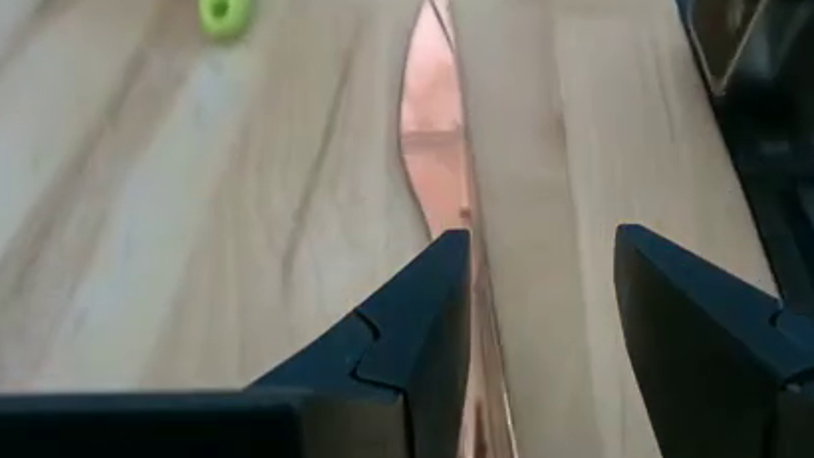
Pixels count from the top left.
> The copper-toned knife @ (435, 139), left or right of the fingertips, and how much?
2.2 centimeters left
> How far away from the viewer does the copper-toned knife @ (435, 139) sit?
17.8 centimeters
